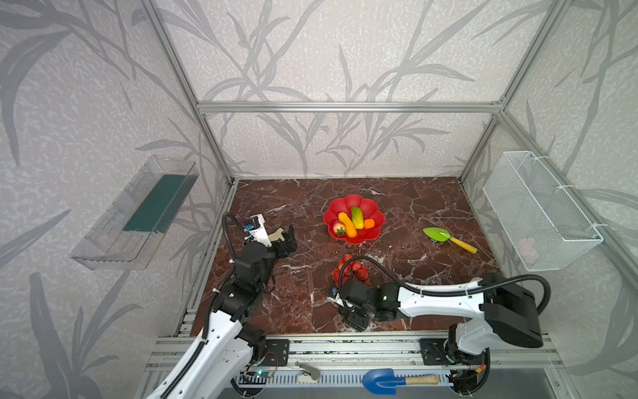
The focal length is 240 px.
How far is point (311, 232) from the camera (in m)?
1.040
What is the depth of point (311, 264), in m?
0.949
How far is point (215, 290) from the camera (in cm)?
55.9
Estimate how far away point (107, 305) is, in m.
0.617
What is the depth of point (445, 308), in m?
0.500
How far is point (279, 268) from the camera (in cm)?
93.6
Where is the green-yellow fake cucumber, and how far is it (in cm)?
(357, 214), 104.4 cm
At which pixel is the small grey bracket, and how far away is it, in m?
(307, 373), 0.714 m
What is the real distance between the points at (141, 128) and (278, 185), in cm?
58.9
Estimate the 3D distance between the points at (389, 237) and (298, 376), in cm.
58.3
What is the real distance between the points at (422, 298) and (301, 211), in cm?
69.7
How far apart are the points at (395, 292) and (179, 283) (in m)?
0.784
